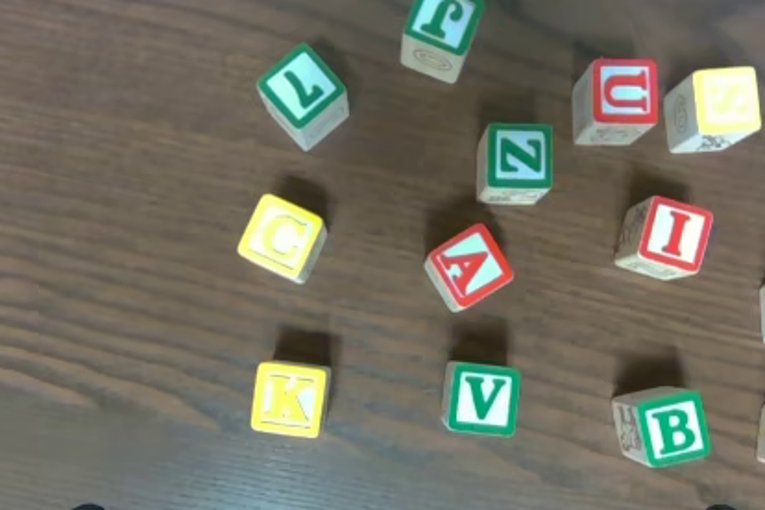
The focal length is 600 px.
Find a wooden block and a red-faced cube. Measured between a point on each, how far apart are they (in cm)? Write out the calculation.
Wooden block: at (285, 237), depth ≈ 26.4 cm
Red-faced cube: at (470, 270), depth ≈ 26.7 cm
Difference across the image ≈ 8.3 cm
Depth difference = 26.7 − 26.4 = 0.3 cm
Distance = √(difference across the image² + depth difference²) = √(8.3² + 0.3²) = 8.3 cm
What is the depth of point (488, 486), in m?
0.29
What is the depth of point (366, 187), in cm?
29.7
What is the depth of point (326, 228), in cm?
29.5
